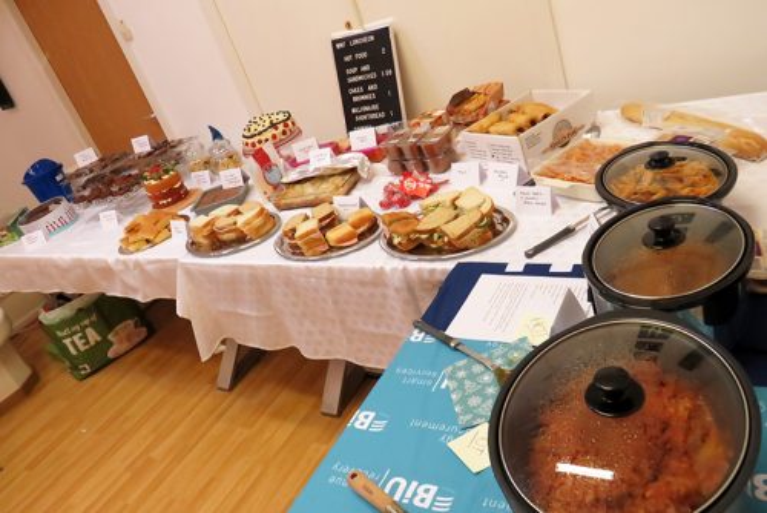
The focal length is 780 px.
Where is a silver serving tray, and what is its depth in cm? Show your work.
Location: (433, 255)
Edges: (391, 255), (516, 226)
Size in pixels = sqrt((516 - 391)^2 + (255 - 226)^2) = 128 px
Real size: about 31.9 cm
Depth = focal length * real size / size in pixels = 780 * 31.9 / 128 = 194.4 cm
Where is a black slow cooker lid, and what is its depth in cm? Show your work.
Location: (669, 254)
Edges: (585, 268), (752, 240)
Size in pixels = sqrt((752 - 585)^2 + (268 - 240)^2) = 169 px
Real size: about 27.7 cm
Depth = focal length * real size / size in pixels = 780 * 27.7 / 169 = 127.8 cm
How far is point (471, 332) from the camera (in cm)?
158.5
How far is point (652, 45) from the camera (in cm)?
230.6
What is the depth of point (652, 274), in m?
1.256
